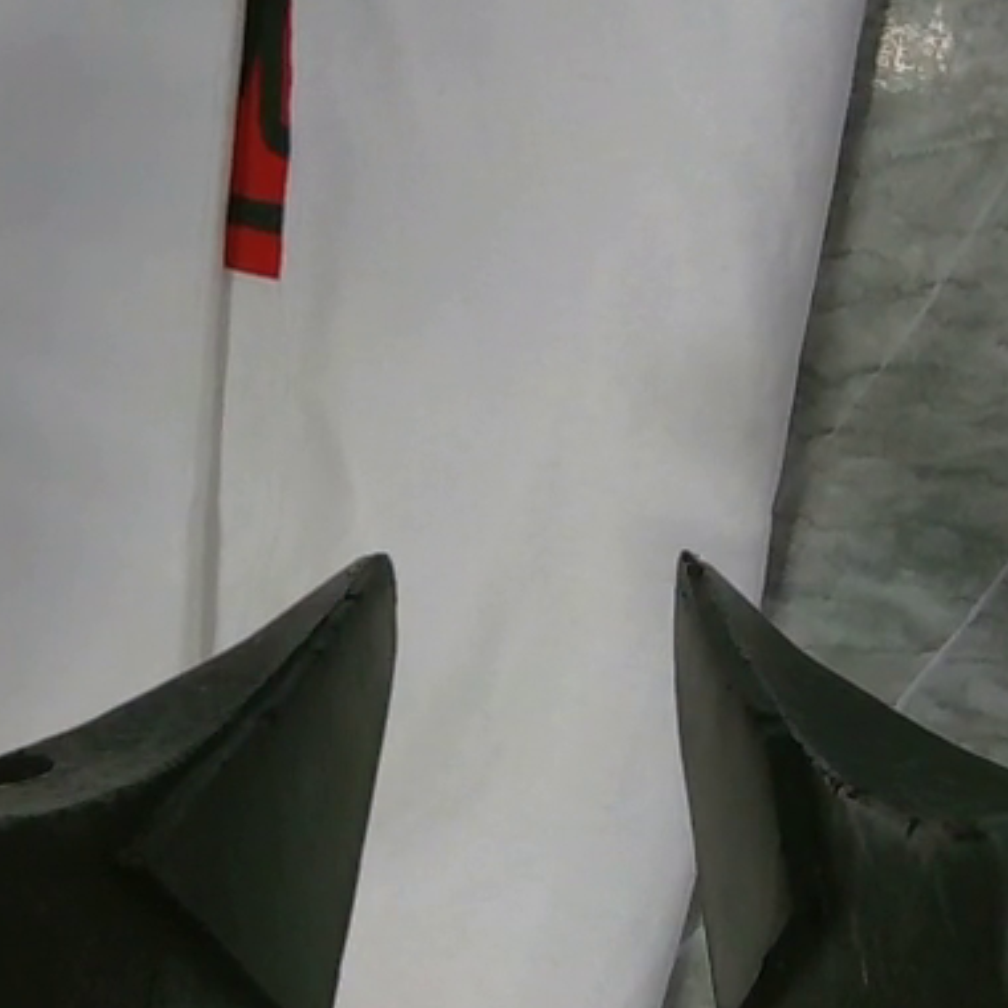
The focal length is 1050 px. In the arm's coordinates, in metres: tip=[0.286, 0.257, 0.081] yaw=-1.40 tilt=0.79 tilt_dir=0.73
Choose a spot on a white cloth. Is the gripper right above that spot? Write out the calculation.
White cloth: pixel (579, 33)
Where the gripper would land: (703, 481)
Offset right in the picture ≈ -0.026 m
Offset up in the picture ≈ 0.085 m
Picture right, in the arm's axes = (cos(yaw), sin(yaw)) = (cos(-1.40), sin(-1.40)) = (0.170, -0.985)
Picture up, in the arm's axes = (-sin(yaw), cos(yaw)) = (0.985, 0.170)
Move = offset right × picture right + offset up × picture up = -0.026 × (0.170, -0.985) + 0.085 × (0.985, 0.170) = (0.079, 0.040) m
New position = tip + move = (0.286, 0.257) + (0.079, 0.040) = (0.365, 0.297) m
Length of the move = √(0.079² + 0.040²) = 0.089 m
Lined up (within 0.02 m)? 0.089 ≥ 0.02, so no
